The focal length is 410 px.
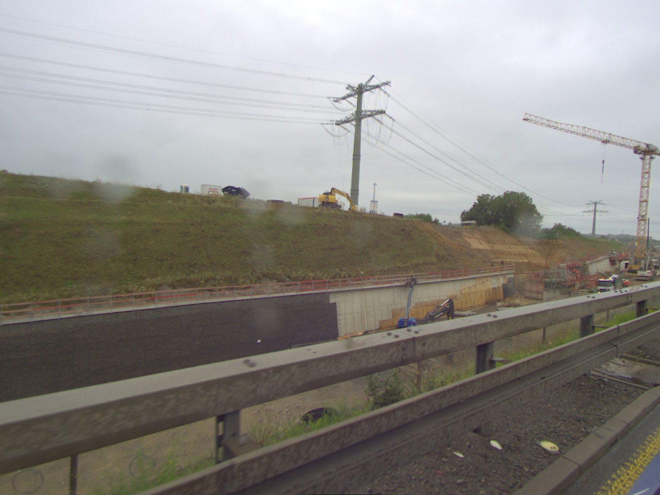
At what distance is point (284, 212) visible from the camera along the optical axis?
61.5 m

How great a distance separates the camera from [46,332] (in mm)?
32149

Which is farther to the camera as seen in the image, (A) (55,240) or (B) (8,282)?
(A) (55,240)

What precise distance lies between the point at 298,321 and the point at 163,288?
45.9 feet

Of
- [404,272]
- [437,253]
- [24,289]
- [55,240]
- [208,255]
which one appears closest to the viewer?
[24,289]

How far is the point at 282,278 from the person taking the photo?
48004 millimetres

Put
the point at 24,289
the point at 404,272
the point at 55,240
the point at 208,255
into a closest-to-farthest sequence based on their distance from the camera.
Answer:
the point at 24,289
the point at 55,240
the point at 208,255
the point at 404,272

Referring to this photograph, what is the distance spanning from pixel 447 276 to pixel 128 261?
42924 mm

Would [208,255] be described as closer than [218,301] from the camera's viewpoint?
No

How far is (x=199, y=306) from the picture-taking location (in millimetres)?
38901

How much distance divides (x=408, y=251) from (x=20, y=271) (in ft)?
165

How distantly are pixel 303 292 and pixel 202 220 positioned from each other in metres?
16.7

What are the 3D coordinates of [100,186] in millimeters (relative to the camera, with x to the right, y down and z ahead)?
(-29166, -7441, 53409)

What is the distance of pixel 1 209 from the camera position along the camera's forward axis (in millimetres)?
41647

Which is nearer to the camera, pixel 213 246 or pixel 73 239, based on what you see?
pixel 73 239

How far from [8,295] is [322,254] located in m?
33.2

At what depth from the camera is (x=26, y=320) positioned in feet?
103

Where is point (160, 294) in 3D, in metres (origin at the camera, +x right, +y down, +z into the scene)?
(-16.10, 4.29, 39.94)

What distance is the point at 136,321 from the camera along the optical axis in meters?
35.8

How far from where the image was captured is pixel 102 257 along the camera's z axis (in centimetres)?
4096

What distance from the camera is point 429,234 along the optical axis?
77.0m

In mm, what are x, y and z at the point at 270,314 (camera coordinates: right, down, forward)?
(-6118, 6756, 43091)

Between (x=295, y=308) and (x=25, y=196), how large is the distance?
32.5 m
